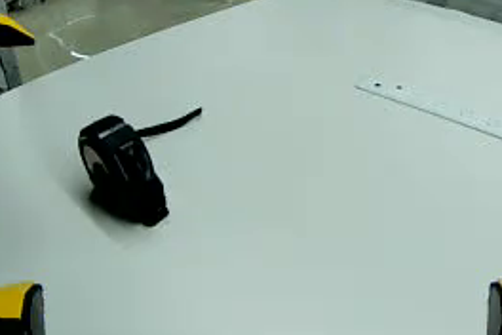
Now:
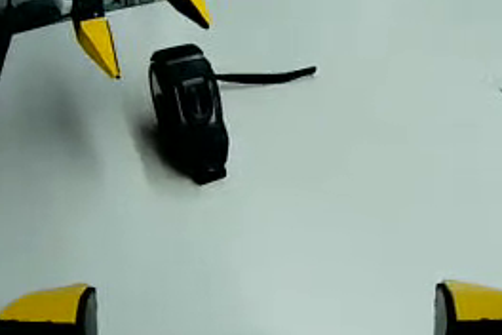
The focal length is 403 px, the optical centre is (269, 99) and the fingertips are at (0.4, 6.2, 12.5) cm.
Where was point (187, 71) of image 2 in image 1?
[119, 139]
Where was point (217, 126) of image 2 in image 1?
[152, 178]
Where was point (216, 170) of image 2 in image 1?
[162, 211]
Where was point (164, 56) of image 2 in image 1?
[93, 130]
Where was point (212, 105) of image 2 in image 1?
[144, 161]
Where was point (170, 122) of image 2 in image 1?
[110, 183]
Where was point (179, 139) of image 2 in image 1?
[118, 194]
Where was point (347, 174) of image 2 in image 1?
[259, 187]
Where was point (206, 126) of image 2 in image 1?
[145, 180]
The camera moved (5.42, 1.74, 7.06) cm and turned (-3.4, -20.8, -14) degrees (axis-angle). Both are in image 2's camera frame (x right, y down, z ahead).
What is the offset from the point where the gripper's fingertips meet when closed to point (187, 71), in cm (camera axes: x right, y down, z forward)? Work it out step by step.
Same point in image 1: (119, 139)
Lens distortion: too large to triangulate
Estimated depth ≈ 29.5 cm
Right of the camera = (x - centre x) · depth / focal length = (187 - 269) · 29.5 / 403 = -6.0 cm
Down from the camera = (y - centre y) · depth / focal length = (71 - 99) · 29.5 / 403 = -2.0 cm
Offset = (right, down, depth) - fingertips = (-6.0, -2.0, 29.5) - (0.4, 6.2, 12.5) = (-6.4, -8.2, 17.0) cm
Would closing now pinch that exact spot? no
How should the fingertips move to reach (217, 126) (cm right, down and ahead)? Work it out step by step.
Same point in image 1: (152, 178)
Lens distortion: too large to triangulate
Estimated depth ≈ 30.2 cm
Right of the camera = (x - centre x) · depth / focal length = (217 - 269) · 30.2 / 403 = -3.9 cm
Down from the camera = (y - centre y) · depth / focal length = (126 - 99) · 30.2 / 403 = 2.0 cm
Offset = (right, down, depth) - fingertips = (-3.9, 2.0, 30.2) - (0.4, 6.2, 12.5) = (-4.3, -4.2, 17.7) cm
Would closing now pinch that exact spot? no
